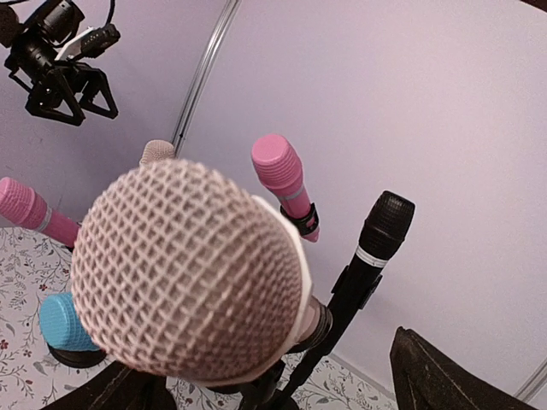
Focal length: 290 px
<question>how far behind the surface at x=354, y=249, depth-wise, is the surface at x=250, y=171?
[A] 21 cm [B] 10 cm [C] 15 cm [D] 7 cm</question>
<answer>C</answer>
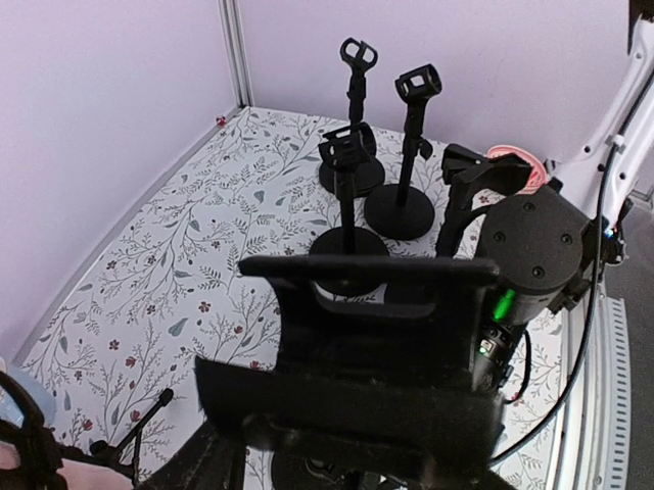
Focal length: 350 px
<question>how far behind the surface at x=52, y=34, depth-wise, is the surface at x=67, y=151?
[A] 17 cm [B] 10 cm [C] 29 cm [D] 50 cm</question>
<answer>B</answer>
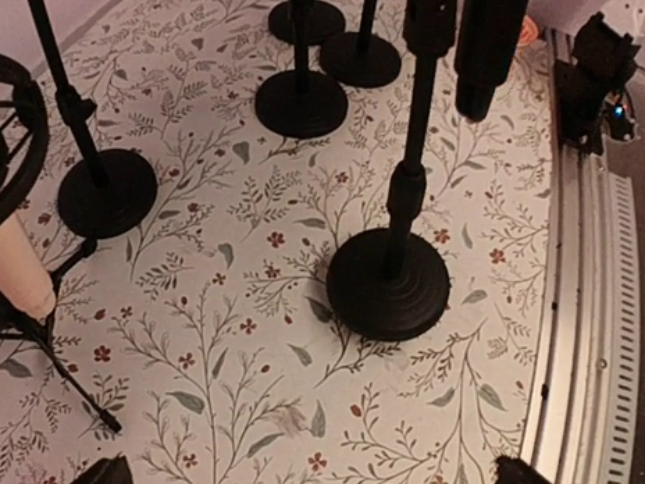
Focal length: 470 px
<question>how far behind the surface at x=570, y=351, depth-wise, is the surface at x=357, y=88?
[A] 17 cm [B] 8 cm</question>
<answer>A</answer>
